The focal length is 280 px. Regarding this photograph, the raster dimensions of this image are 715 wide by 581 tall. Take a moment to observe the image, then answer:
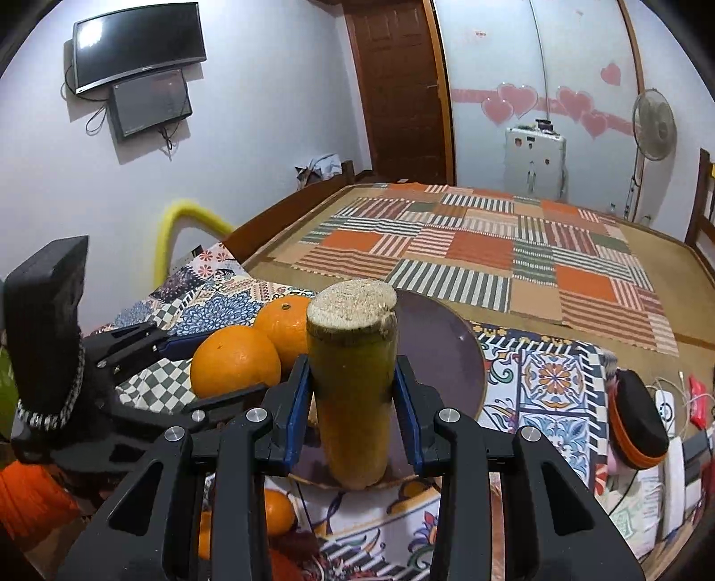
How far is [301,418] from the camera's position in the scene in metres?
0.08

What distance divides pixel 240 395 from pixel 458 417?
113 millimetres

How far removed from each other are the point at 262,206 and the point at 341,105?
139.1 centimetres

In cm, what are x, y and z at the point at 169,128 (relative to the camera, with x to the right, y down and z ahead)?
(-87.0, -81.2, 94.2)

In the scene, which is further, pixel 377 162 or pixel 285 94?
pixel 377 162

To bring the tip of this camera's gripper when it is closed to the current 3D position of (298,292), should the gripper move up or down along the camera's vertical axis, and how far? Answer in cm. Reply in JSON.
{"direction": "up", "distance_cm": 4.2}

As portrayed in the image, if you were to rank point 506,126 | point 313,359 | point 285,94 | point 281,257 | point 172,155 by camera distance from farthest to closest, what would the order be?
point 285,94
point 506,126
point 172,155
point 281,257
point 313,359

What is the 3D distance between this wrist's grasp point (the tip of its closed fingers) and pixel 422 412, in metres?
0.06

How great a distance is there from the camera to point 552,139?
39.68 inches

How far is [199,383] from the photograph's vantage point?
0.474 ft

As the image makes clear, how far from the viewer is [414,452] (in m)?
0.07

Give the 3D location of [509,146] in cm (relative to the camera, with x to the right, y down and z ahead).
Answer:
(91.5, -85.5, 121.4)

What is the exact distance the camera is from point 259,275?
2.544ft

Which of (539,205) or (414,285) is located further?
(539,205)

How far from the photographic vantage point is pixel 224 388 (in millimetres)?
142

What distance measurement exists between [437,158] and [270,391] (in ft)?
8.83

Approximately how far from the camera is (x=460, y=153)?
169.2 cm

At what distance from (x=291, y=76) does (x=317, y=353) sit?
7.311ft

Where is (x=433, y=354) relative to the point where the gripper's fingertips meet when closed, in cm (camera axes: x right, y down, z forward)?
(6.7, 1.0, 8.5)

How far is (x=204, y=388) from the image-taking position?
0.469 feet

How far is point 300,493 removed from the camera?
0.15 meters

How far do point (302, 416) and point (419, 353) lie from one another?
0.15 m

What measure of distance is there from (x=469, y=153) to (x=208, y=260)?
1.82 metres

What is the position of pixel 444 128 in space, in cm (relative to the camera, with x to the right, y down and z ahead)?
(66.6, -117.6, 158.8)

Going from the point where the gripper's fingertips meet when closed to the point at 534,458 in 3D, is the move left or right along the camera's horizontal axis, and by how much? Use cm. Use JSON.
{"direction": "right", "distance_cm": 4.8}

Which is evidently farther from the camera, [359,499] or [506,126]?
[506,126]

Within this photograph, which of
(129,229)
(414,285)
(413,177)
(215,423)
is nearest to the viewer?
(215,423)
